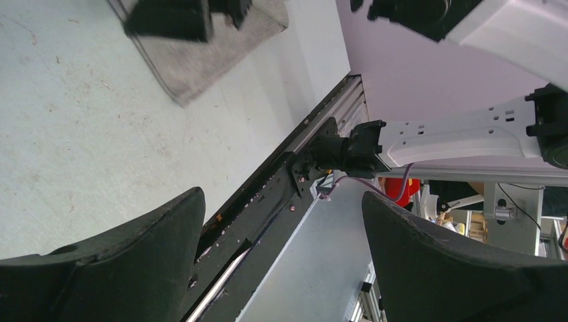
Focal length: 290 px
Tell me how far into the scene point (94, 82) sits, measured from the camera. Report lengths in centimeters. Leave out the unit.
26

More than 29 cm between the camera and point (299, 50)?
Yes.

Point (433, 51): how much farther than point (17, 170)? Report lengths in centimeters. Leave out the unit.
44

